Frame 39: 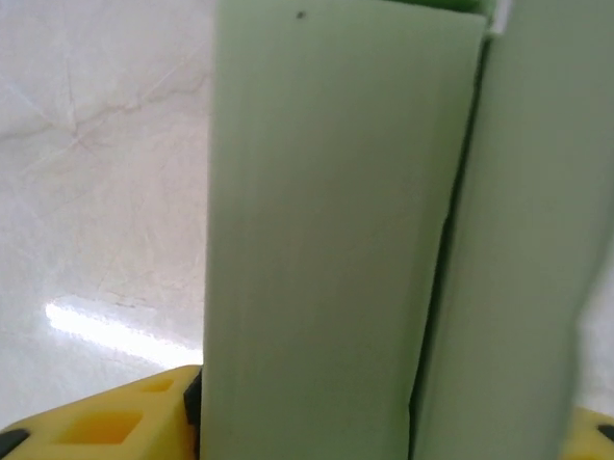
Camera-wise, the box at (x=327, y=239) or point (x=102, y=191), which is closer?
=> box at (x=327, y=239)
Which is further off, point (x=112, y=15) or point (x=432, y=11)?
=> point (x=112, y=15)
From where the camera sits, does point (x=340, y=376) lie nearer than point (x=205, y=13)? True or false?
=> True.
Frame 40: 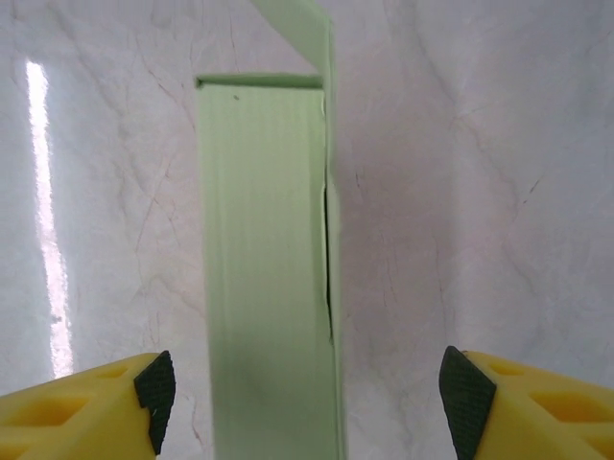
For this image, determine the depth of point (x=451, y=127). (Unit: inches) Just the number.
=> 9.0
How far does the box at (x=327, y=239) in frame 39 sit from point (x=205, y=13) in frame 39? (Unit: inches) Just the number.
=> 4.9
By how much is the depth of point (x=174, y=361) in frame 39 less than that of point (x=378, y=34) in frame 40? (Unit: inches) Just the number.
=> 1.5
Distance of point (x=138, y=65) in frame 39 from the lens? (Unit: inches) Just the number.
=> 5.9
